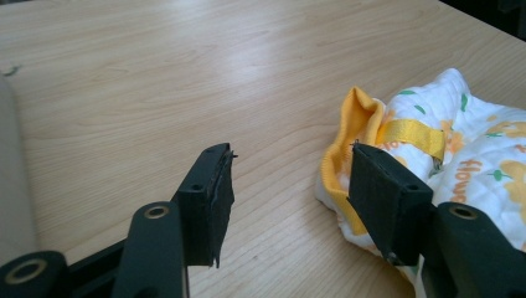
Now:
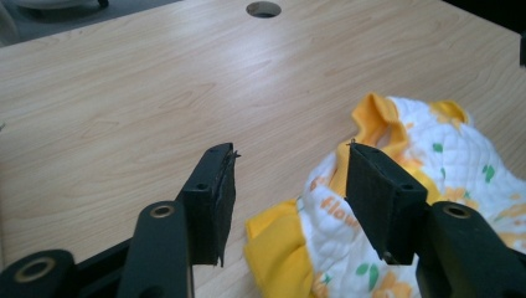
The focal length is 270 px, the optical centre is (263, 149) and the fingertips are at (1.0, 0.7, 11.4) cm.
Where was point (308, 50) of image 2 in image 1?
[302, 25]
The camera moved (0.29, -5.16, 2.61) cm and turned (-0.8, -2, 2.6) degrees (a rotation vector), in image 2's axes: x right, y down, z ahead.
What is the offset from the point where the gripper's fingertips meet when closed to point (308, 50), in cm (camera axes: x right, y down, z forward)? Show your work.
Match in image 1: (302, 25)
Lens distortion: small
Without the rotation = (302, 25) rotated by (0.8, 2, -2.6) degrees = (306, 18)
Shift in y = 18 - 50 = -32 px
Pixels from centre = 18 - 149 = -131 px
Depth = (focal length * move down - pixels from centre * move ahead) / shift = (270 * (-5.16) - (-131) * 2.61) / (-32) = (-1393.2 - (-341.91)) / (-32) = -1051.29 / (-32) = 32.9 cm
Right of the camera = (x - centre x) * depth / focal length = (308 - 263) * 32.9 / 270 = 5.5 cm
Down from the camera = (y - centre y) * depth / focal length = (50 - 149) * 32.9 / 270 = -12.1 cm
From the fingertips = (right, down, depth) - fingertips = (5.5, -12.1, 32.9) - (1.0, 0.7, 11.4) = (4.5, -12.8, 21.5) cm
Between the fingers? no
